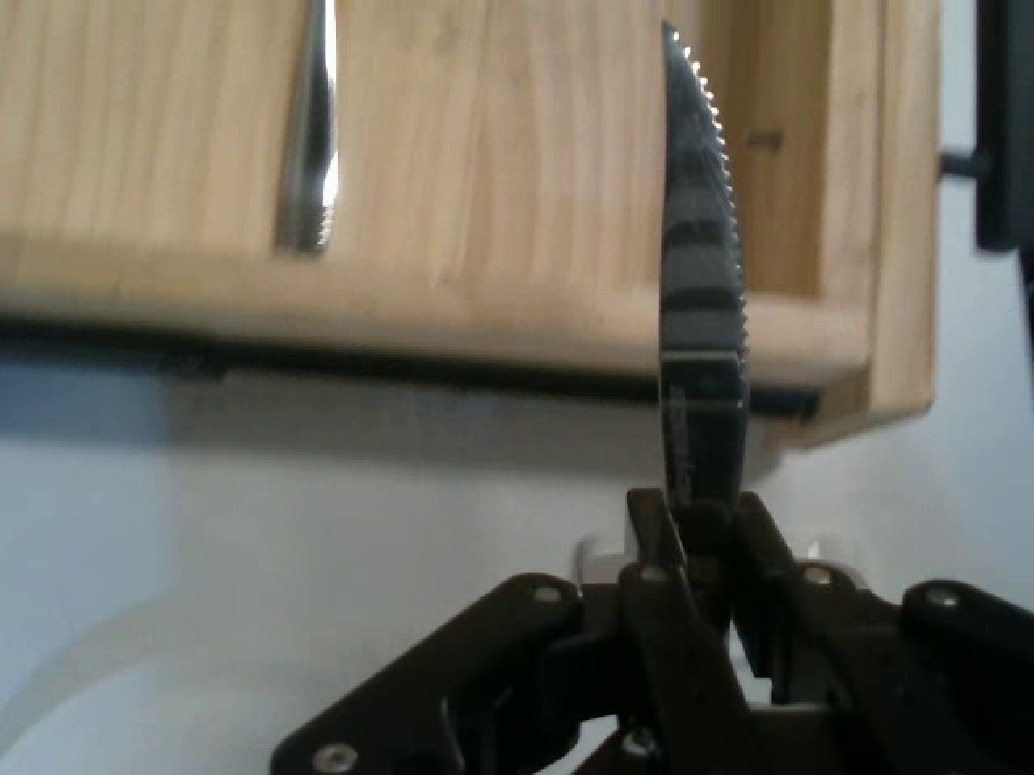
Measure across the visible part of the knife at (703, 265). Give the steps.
Real size ≈ 1.3 cm
Edge pixels: (661, 265), (740, 265)
Size in pixels = 740 - 661 = 79 px
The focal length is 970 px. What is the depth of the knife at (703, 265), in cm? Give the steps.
Depth = focal length · real size / size in pixels = 970 · 1.3 / 79 = 16.0 cm
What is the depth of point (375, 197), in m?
0.372
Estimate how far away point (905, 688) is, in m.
0.104
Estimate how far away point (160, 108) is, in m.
0.368
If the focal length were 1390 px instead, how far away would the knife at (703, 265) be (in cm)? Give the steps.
Depth = focal length · real size / size in pixels = 1390 · 1.3 / 79 = 22.9 cm
